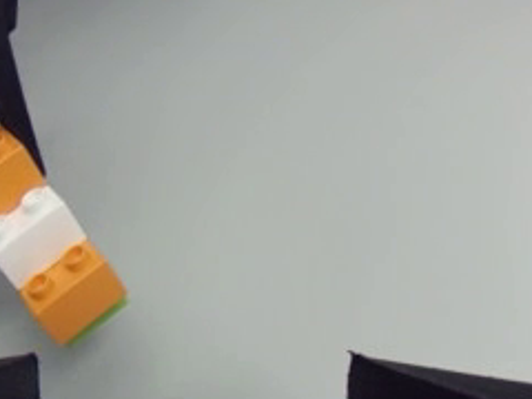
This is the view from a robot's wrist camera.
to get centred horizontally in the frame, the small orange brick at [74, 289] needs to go right.
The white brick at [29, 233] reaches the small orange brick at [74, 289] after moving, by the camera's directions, 0.6 inches to the right, 0.7 inches down and 0.1 inches forward.
